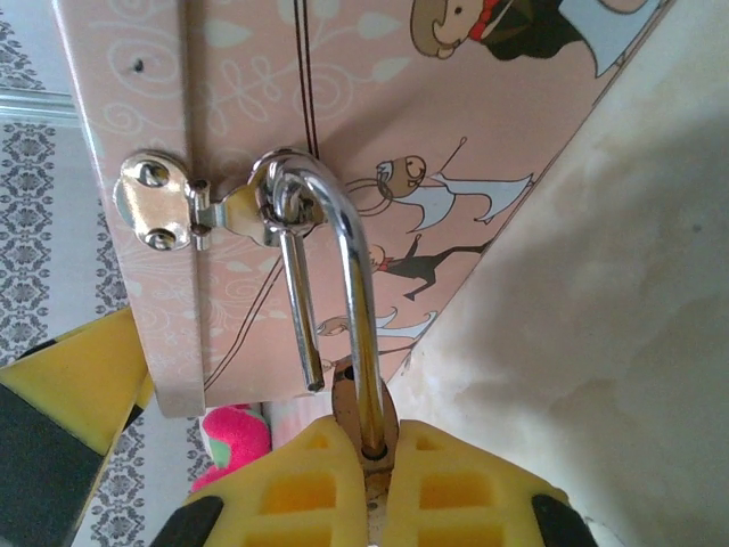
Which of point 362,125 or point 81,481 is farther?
point 81,481

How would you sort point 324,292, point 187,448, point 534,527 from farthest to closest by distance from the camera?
point 187,448 > point 324,292 > point 534,527

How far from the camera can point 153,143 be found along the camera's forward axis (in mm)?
75

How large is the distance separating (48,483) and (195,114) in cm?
11.1

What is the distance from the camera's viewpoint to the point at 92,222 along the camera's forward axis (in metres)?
0.729

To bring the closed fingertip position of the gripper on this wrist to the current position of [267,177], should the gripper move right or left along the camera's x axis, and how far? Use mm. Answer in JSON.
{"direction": "left", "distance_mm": 18}

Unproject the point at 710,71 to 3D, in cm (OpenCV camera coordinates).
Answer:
(5.0, -3.0, 6.4)

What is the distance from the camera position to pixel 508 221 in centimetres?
10.9

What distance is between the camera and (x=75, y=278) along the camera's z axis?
705 millimetres

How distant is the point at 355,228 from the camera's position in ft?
0.245

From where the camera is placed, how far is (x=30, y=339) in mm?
668

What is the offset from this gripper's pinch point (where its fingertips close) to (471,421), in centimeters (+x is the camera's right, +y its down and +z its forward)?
(2.9, 0.5, 3.3)

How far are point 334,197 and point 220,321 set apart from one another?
6.7 cm

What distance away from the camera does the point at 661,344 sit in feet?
0.238

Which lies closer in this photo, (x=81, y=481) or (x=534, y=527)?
(x=534, y=527)

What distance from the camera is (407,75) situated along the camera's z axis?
0.074 metres

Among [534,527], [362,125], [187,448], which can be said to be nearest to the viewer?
[534,527]

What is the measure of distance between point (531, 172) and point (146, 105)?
0.247ft

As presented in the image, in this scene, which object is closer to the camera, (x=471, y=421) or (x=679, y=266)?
(x=679, y=266)

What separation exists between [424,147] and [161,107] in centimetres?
4.7

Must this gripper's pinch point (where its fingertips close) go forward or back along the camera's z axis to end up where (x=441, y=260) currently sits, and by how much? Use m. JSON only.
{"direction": "forward", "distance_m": 0.025}

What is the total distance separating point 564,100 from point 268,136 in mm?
55

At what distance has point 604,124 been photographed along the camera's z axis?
3.22 inches

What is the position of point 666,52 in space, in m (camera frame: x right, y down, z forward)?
(0.048, -0.036, 0.070)

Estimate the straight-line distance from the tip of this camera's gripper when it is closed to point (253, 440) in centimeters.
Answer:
46.0

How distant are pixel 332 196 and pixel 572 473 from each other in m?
0.074

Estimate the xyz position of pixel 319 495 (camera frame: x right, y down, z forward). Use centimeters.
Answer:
(-0.7, 3.5, 7.2)
